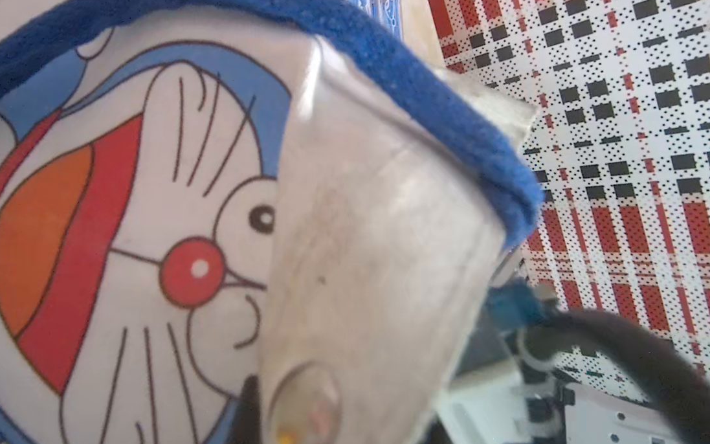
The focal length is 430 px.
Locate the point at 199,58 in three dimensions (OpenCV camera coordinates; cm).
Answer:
(-4.7, -4.6, 12.1)

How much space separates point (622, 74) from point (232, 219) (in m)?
0.674

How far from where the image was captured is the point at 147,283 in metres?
0.115

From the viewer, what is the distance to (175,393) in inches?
4.38

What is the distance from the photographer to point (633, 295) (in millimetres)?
763

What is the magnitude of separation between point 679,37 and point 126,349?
698mm

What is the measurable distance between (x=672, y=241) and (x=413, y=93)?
0.722 metres

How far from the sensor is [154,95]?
123mm

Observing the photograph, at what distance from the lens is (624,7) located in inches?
23.72

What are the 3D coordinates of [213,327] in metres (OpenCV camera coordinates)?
(-0.037, 0.025, 0.112)

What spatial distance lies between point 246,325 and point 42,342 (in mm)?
63

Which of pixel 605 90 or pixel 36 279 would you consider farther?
pixel 605 90

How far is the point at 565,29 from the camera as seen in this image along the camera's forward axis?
0.648 metres

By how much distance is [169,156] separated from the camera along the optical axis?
4.71 inches

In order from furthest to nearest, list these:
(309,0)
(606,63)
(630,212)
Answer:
(630,212), (606,63), (309,0)

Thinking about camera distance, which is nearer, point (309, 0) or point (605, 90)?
point (309, 0)

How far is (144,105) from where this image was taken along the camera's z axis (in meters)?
0.123

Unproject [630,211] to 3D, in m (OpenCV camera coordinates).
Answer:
(0.376, -0.022, 0.710)

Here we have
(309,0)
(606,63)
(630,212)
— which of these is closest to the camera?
(309,0)

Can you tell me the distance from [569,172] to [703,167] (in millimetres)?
145

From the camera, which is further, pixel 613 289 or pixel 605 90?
pixel 613 289

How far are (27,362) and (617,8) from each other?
0.716 metres

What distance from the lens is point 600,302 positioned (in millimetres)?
799
